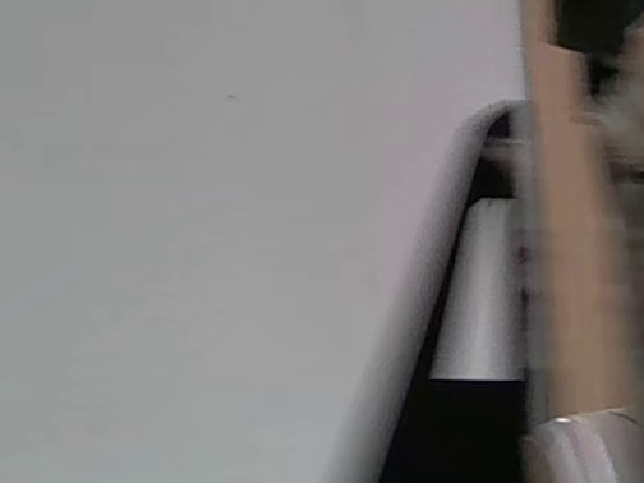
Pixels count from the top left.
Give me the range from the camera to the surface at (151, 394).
About 0.399 m.

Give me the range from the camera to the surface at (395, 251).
About 0.446 m.

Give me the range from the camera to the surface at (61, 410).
About 0.385 m.

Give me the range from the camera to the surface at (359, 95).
About 0.446 m.

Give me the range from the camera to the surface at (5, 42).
About 0.387 m.

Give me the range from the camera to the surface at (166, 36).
About 0.412 m.

